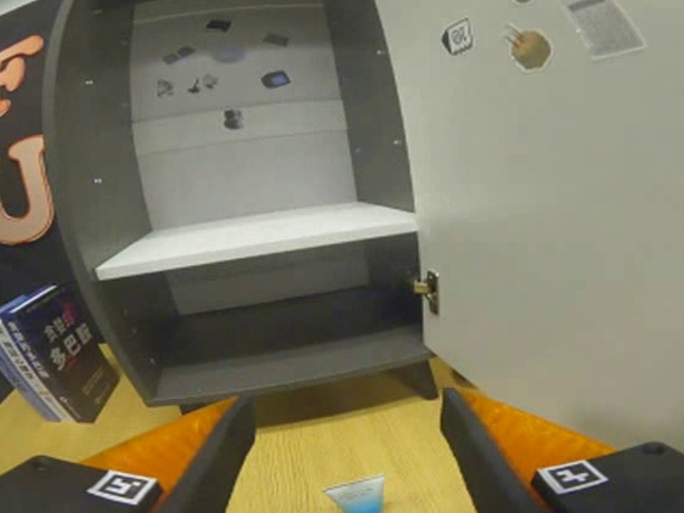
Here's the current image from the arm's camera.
Measured from the camera, point <199, 216> is 69.2 cm away.
The distance from the camera to point <478, 249> is 36.2 cm.
In this photo, of point <159, 219> and point <461, 370>, the more distant one is point <159, 219>.
The camera is separated from point <82, 251> by 35.1 cm.
From point <461, 370> to point <82, 251> it is 44.9 cm.
The camera sees point <68, 236> at a depth of 33.5 cm.
The range from the camera to point <475, 248> is 36.4 cm.
